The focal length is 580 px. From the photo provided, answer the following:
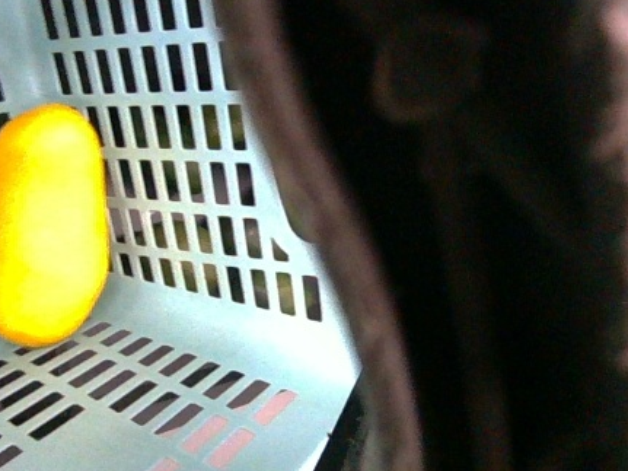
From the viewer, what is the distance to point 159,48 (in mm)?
282

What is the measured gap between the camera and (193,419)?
0.263 metres

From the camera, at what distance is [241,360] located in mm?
295

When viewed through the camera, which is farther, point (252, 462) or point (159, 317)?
point (159, 317)

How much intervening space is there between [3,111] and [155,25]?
96 mm

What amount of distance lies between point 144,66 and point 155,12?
0.087ft

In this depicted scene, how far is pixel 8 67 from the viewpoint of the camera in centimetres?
30.5

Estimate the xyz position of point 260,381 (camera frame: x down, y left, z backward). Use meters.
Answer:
(0.071, 0.026, -0.283)

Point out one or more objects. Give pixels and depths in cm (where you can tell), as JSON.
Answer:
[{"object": "mango", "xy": [38, 225], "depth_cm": 27.8}, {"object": "handle", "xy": [466, 252]}, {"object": "basket wall", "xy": [174, 78], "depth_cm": 28.6}]

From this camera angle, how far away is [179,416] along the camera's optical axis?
26.5cm

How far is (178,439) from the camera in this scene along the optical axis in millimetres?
253

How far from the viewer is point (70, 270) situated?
288 millimetres

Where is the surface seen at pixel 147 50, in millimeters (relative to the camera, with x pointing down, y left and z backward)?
(-91, 81, -291)

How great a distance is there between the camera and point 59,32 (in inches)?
12.08

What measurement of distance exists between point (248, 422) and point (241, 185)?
4.37 inches

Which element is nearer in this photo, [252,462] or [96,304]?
[252,462]

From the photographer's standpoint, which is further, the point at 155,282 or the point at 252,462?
the point at 155,282
